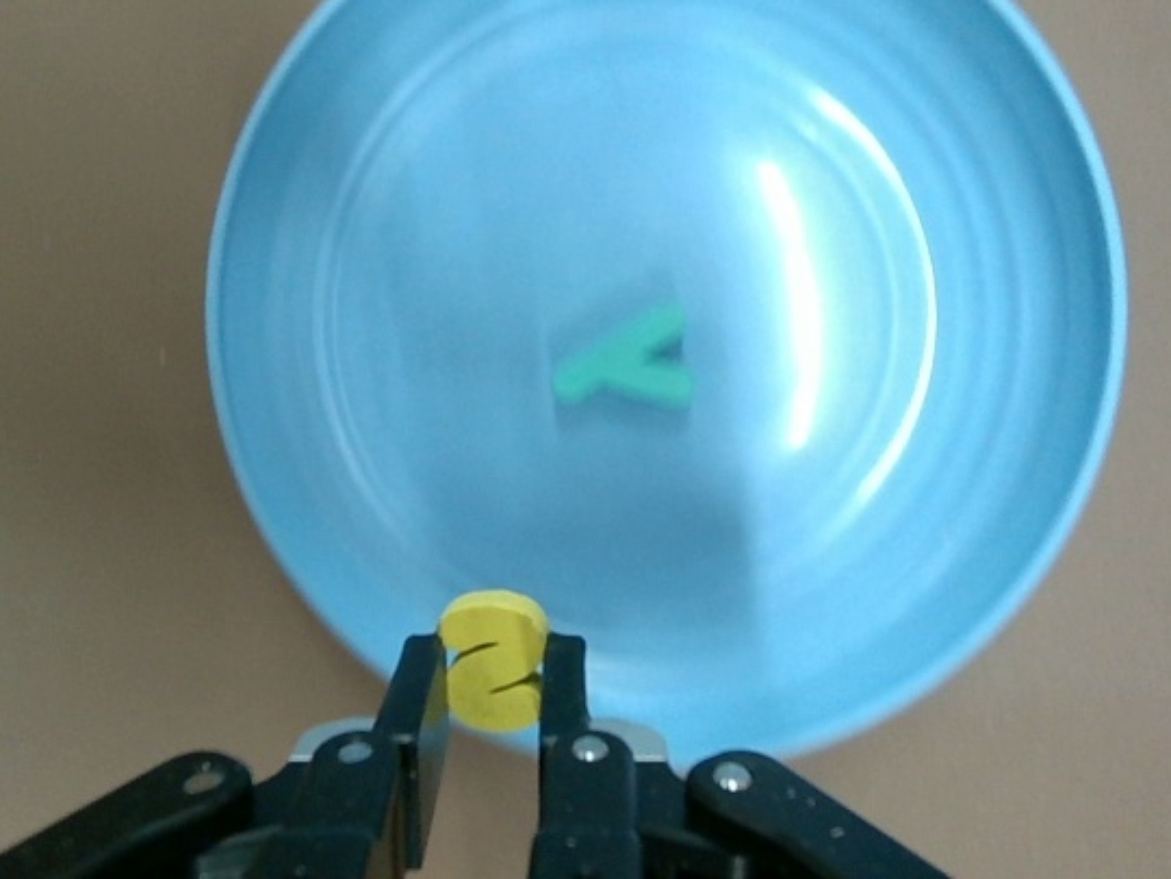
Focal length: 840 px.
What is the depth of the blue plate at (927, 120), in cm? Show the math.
Actual span ~ 19.5 cm
Opposite edges: (234, 162), (1110, 425)
Apparent span = sqrt((1110 - 234)**2 + (425 - 162)**2) = 915 px
Depth = focal length * actual span / apparent span = 840 * 19.5 / 915 = 17.9 cm
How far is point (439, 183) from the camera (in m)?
0.205
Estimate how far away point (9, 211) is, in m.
0.235
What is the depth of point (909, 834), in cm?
20.3
